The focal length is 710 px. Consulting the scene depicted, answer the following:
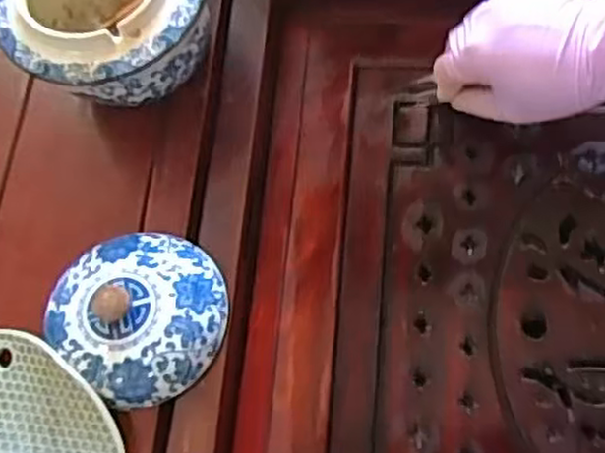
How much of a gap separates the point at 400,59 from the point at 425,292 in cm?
16.9

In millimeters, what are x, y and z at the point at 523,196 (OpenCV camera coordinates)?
(146, -20, 450)

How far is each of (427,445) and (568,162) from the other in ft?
0.67

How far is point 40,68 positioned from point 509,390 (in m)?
0.32

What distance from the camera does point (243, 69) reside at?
50.0 cm

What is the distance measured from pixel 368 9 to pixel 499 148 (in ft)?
0.46

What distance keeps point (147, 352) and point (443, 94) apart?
9.26 inches

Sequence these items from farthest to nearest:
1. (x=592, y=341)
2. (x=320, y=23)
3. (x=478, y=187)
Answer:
(x=320, y=23), (x=478, y=187), (x=592, y=341)

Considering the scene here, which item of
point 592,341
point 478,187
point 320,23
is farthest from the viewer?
point 320,23

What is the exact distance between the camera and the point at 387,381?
0.43 meters

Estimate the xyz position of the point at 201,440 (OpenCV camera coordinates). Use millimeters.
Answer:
(-53, 118, 407)

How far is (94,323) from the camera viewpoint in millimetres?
407

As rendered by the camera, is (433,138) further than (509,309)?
Yes

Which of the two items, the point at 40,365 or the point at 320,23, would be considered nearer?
the point at 40,365

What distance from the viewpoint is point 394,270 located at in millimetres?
453

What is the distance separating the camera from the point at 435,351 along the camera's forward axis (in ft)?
1.40

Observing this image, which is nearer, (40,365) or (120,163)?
(40,365)

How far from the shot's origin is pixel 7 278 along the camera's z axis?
0.46 metres

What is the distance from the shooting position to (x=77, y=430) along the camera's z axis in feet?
1.34

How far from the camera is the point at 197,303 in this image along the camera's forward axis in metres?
0.41

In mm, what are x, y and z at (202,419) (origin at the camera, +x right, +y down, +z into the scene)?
(-53, 106, 409)

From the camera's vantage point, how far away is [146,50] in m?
0.41

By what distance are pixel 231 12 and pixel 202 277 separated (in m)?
0.20
